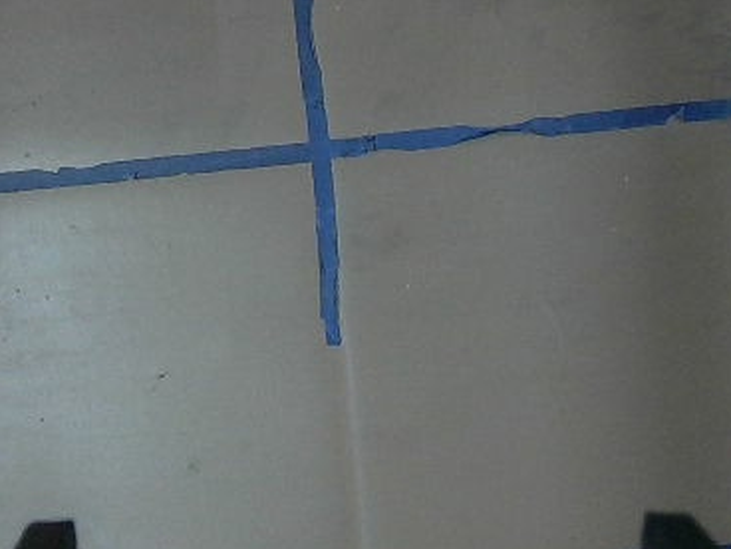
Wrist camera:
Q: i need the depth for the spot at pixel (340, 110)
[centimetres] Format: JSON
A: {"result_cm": 46.0}
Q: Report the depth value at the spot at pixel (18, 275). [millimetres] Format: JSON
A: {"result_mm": 466}
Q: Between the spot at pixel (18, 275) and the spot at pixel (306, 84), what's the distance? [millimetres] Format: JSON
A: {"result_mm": 178}
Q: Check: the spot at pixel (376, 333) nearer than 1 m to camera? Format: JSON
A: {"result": true}
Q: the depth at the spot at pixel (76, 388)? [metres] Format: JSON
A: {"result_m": 0.484}
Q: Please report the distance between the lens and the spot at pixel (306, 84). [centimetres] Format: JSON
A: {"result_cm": 45.5}
